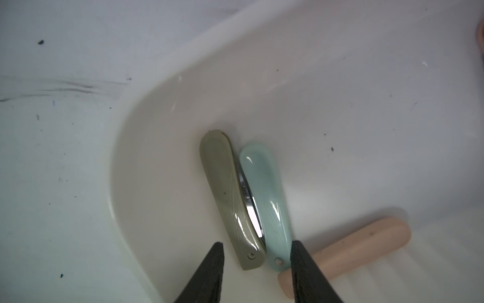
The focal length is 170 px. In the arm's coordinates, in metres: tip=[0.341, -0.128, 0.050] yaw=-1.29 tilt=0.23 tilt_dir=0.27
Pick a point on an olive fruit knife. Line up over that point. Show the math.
Olive fruit knife: at (225, 188)
Spot straight below the gripper: (249, 223)
Gap right in the picture ≈ -0.015 m
Gap up in the picture ≈ 0.024 m
Picture right, in the arm's axes = (cos(yaw), sin(yaw)) = (cos(-1.29), sin(-1.29)) = (0.277, -0.961)
Picture up, in the arm's axes = (-sin(yaw), cos(yaw)) = (0.961, 0.277)
Move = gap right × picture right + gap up × picture up = -0.015 × (0.277, -0.961) + 0.024 × (0.961, 0.277) = (0.019, 0.021) m
New position = tip + move = (0.341, -0.128) + (0.019, 0.021) = (0.360, -0.107) m
Distance to move = √(0.019² + 0.021²) = 0.028 m
Lined up already (within 0.02 m)? 0.028 ≥ 0.02, so no
